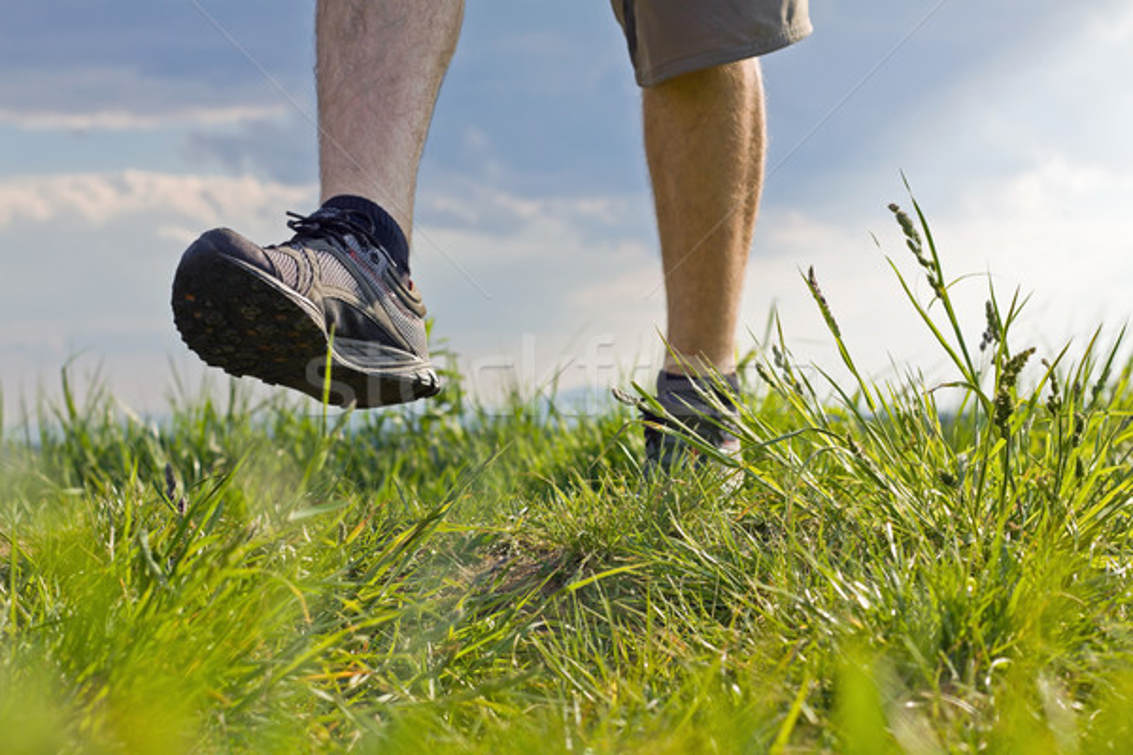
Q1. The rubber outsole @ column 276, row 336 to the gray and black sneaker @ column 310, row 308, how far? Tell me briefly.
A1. Close to 3.9 centimeters.

